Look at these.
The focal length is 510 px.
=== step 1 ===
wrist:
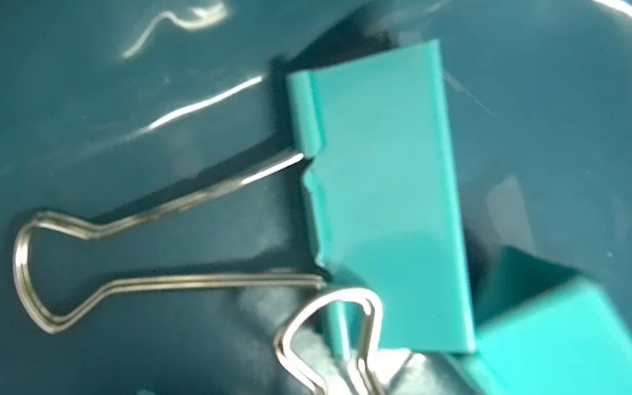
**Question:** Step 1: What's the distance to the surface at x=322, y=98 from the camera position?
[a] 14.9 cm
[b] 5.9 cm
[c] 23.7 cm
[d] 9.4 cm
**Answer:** d

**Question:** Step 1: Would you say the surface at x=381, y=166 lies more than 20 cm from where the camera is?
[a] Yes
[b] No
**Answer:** b

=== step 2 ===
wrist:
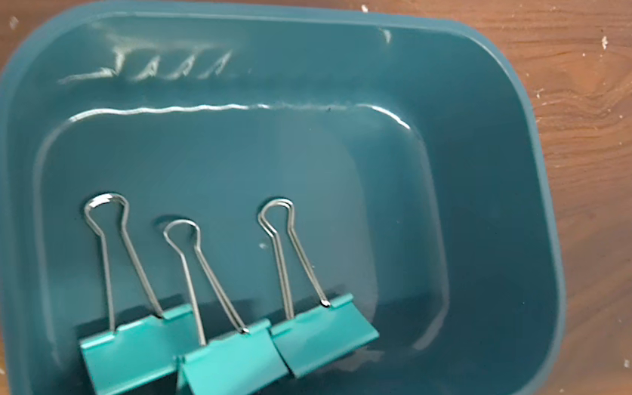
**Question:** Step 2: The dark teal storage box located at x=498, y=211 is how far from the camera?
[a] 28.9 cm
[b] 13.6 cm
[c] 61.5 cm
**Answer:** a

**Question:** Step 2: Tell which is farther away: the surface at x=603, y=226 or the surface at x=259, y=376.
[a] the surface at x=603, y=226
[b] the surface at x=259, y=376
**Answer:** a

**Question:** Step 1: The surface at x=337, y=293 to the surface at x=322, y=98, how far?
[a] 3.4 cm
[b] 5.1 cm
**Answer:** a

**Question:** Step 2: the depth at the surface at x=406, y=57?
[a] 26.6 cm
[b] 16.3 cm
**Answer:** a

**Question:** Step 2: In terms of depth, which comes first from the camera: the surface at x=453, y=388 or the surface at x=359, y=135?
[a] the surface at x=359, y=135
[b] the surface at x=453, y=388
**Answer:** b

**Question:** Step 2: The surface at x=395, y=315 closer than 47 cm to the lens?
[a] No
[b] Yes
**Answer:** b

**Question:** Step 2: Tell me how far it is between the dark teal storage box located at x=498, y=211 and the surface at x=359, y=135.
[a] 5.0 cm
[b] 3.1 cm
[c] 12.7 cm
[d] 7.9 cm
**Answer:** d

